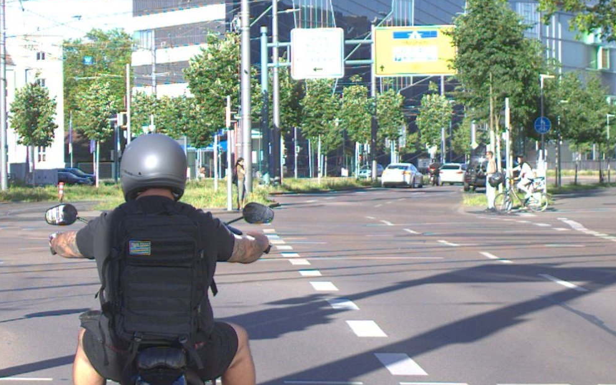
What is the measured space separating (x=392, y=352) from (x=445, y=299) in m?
5.82

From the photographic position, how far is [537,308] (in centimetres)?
2113

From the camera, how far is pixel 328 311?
2058 centimetres

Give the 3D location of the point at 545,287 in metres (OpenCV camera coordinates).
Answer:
(2.69, 1.07, 24.29)

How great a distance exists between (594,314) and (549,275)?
641 centimetres

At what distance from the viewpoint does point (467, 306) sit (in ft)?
69.2

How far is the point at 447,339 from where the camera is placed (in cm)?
1784

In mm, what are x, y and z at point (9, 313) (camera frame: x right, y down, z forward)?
(-2785, 1120, 19815)

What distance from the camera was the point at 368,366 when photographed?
15.5 m

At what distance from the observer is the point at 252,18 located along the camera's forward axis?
71.6 meters

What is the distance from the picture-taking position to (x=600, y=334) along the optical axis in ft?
59.8

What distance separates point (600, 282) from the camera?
2534 cm

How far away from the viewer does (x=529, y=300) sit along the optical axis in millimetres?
22194

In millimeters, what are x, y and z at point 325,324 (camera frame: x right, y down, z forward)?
(156, 1160, 18951)

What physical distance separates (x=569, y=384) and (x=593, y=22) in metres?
52.3

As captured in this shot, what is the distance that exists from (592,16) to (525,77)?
21.1 ft
